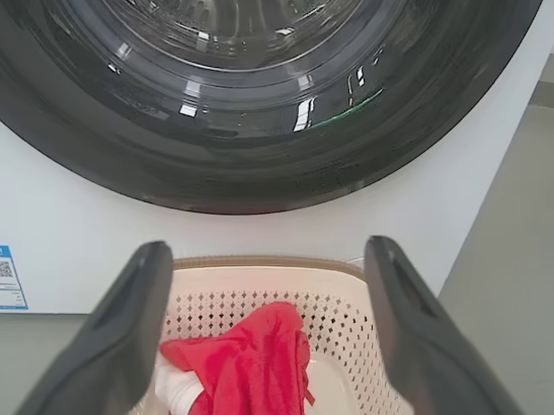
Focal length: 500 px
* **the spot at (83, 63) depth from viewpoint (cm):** 41.3
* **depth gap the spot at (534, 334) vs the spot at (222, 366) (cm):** 24.2
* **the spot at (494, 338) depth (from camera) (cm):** 70.5
